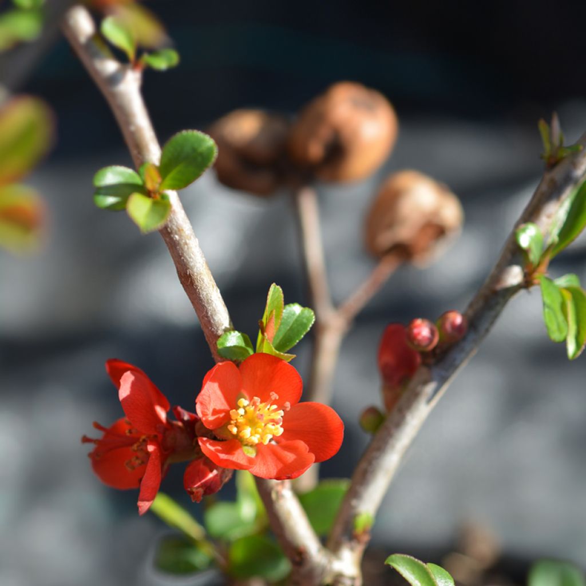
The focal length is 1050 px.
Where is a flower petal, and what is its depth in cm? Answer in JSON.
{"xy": [150, 479], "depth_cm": 25.7}
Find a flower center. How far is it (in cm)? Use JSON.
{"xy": [255, 422], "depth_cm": 26.8}
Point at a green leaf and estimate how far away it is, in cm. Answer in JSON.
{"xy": [554, 310], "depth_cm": 28.0}
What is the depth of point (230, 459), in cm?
25.4
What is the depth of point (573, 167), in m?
0.291
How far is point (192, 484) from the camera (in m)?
0.263
